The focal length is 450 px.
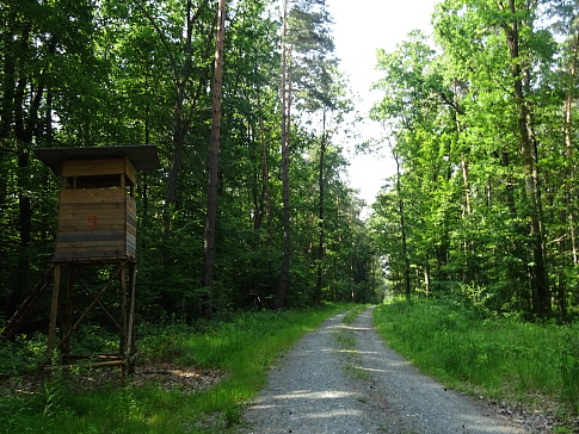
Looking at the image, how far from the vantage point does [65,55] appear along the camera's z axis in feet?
45.2

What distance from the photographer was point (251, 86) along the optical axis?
83.6 ft

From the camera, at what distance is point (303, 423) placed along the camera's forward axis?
6274 millimetres

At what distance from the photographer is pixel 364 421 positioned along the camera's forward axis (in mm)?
6219

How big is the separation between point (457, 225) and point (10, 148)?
17.7 m

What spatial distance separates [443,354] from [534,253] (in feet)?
24.0

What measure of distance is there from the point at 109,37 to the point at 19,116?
5.87 m

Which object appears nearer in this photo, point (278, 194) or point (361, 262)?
point (278, 194)

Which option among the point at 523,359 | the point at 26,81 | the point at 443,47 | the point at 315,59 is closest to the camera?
the point at 523,359

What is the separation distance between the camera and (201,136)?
21023 millimetres

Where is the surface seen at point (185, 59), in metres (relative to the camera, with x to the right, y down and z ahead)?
(-4.35, -6.67, 18.77)

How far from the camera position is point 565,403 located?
657 centimetres

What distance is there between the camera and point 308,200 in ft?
131

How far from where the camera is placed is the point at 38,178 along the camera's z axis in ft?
45.3

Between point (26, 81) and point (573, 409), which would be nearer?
point (573, 409)

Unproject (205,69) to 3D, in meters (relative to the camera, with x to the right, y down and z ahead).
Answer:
(-3.71, -6.59, 19.90)

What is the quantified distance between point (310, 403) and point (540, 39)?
48.2 ft

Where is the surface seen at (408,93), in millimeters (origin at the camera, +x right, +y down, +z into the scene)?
(6748, -6988, 24922)

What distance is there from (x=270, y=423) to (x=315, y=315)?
20.7m

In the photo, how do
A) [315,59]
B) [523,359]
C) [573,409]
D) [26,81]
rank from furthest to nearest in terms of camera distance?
1. [315,59]
2. [26,81]
3. [523,359]
4. [573,409]

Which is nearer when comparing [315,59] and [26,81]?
[26,81]

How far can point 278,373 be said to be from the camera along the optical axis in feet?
31.8

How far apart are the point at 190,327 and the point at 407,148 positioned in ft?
70.5
